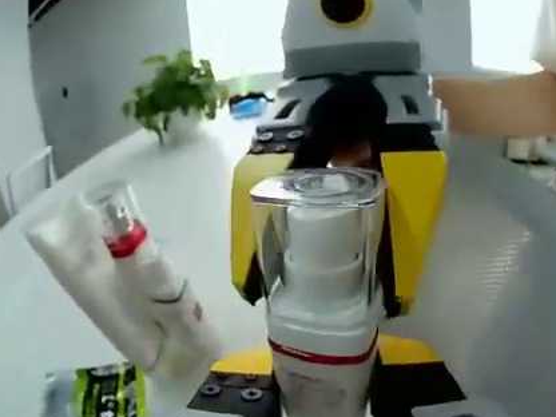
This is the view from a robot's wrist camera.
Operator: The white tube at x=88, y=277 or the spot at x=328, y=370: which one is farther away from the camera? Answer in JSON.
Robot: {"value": "white tube at x=88, y=277"}
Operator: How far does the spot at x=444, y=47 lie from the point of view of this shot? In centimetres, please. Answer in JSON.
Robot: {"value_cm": 175}
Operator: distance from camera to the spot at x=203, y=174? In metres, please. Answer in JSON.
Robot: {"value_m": 0.66}
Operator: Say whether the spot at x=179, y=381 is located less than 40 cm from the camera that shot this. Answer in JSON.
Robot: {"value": true}
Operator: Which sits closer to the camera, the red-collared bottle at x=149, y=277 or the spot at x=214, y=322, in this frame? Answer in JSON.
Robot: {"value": "red-collared bottle at x=149, y=277"}
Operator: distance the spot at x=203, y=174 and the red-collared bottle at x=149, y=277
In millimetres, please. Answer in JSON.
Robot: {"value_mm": 488}
